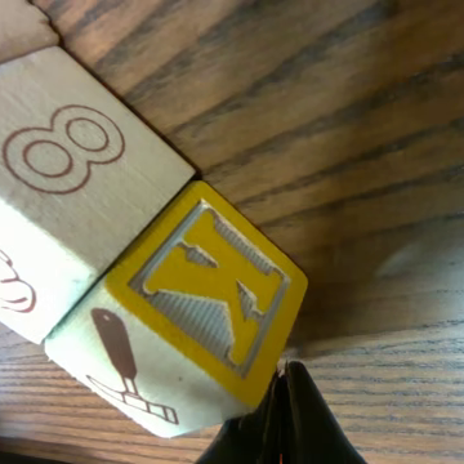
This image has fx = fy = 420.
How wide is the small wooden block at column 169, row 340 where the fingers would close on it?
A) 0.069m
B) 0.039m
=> B
